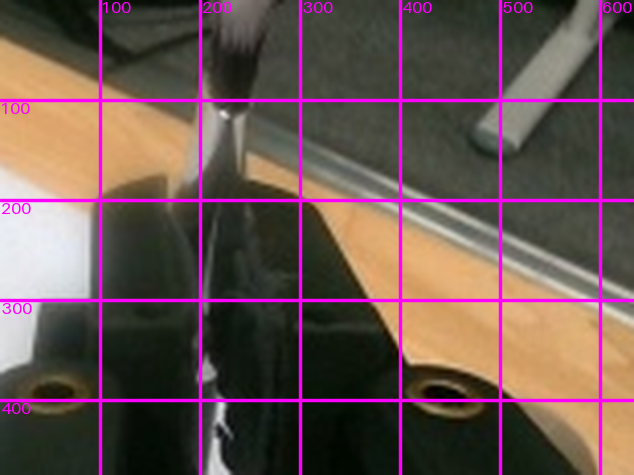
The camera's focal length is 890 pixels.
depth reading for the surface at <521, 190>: 145.3cm
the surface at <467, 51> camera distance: 169.8cm
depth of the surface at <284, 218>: 9.8cm
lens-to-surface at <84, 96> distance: 46.7cm
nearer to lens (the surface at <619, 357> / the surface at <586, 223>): the surface at <619, 357>
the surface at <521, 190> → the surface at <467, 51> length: 36.2cm
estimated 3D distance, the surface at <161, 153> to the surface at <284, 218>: 35.6cm
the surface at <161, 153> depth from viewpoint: 44.4cm
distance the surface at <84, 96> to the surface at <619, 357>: 28.2cm
